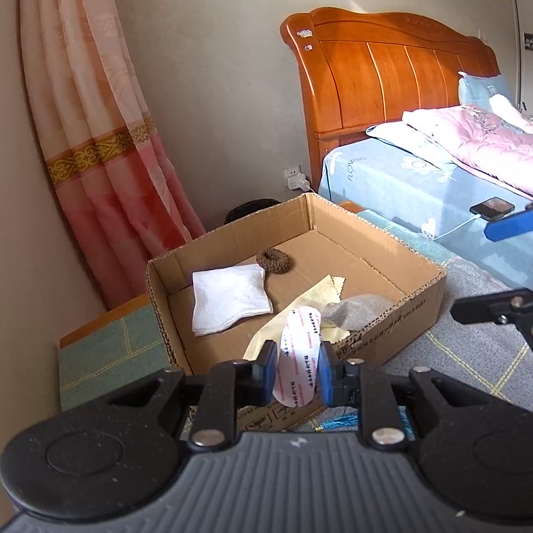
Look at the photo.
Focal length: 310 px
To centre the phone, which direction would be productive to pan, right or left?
right
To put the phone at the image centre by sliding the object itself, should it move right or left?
left
